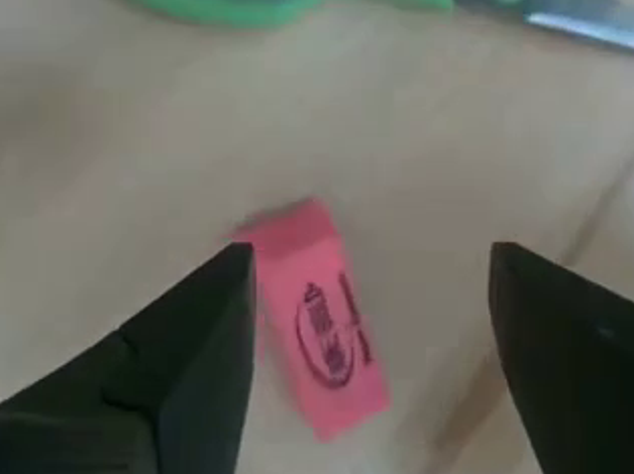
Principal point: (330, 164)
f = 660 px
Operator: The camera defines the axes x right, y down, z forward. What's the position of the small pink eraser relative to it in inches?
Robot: [0.0, 1.5, 5.6]
